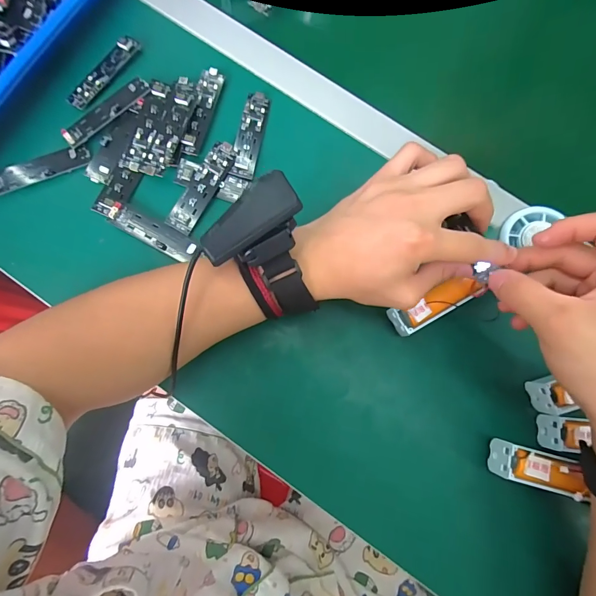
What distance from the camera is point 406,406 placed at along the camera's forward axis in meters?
0.312

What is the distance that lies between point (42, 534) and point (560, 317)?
1.052ft

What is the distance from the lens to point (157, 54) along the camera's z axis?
1.210 feet

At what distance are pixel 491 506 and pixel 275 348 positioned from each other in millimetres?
217

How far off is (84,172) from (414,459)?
1.299 ft

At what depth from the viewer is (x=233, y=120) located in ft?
1.157

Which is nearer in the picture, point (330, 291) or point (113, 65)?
point (330, 291)

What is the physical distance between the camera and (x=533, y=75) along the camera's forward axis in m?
0.800

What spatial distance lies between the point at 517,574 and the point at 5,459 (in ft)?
1.190

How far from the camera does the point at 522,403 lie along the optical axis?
0.315 meters

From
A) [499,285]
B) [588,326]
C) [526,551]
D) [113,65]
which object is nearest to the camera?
[588,326]

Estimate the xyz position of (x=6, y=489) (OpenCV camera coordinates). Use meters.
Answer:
(-0.152, 0.100, 0.189)

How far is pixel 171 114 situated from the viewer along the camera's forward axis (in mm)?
346

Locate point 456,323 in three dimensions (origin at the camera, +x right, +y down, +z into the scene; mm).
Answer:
(140, 23, 320)

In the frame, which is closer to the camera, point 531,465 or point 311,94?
point 531,465

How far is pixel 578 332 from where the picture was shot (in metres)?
0.208

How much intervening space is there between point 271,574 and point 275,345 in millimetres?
220

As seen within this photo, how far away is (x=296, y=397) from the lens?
0.318 meters

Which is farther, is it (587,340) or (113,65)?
(113,65)

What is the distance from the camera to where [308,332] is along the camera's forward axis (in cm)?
31.7

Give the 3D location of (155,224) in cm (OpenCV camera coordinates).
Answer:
(-13.0, -6.8, 33.0)

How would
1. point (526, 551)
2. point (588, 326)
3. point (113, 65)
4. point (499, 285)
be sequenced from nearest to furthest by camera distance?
1. point (588, 326)
2. point (499, 285)
3. point (526, 551)
4. point (113, 65)

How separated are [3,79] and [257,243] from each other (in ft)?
1.009
